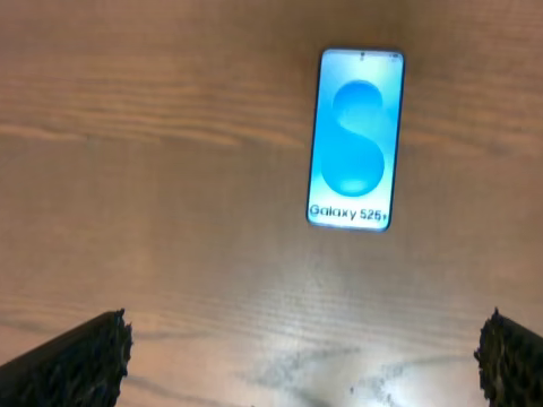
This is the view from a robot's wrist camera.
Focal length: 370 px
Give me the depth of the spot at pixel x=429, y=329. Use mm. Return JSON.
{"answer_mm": 317}
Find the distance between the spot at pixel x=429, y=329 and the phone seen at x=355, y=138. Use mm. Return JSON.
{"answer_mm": 184}
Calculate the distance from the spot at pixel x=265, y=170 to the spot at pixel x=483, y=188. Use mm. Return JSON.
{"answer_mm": 196}
